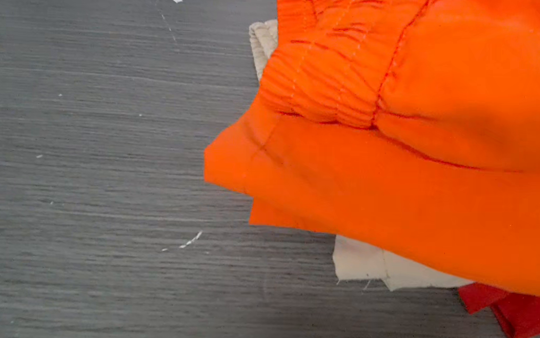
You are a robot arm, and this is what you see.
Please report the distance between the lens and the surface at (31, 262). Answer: Maybe 180 millimeters.
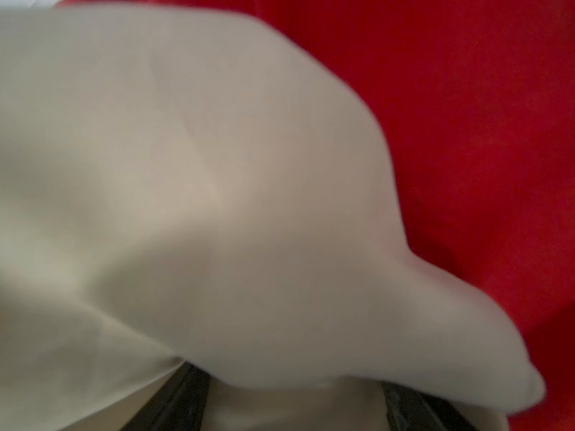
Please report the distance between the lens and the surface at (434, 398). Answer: Maybe 61 millimeters.
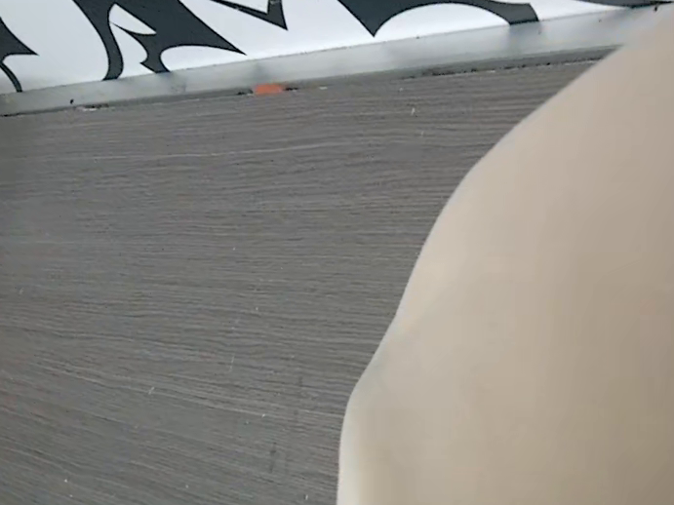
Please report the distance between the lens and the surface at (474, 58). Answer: Maybe 402 millimeters.
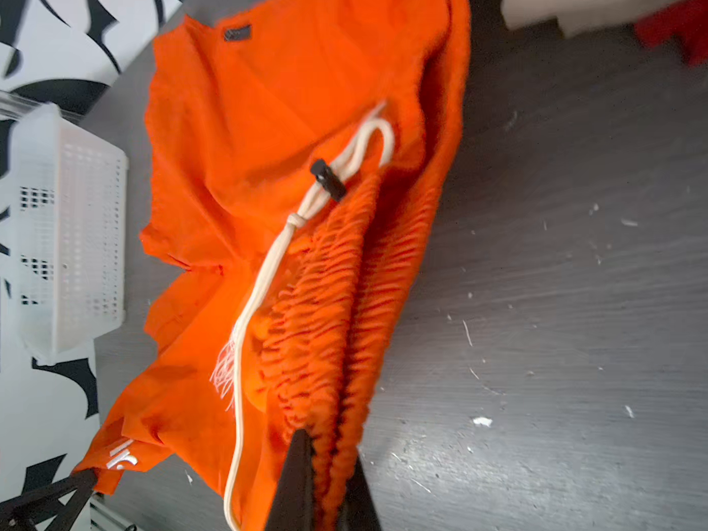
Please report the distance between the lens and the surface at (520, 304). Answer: Maybe 224 millimeters.
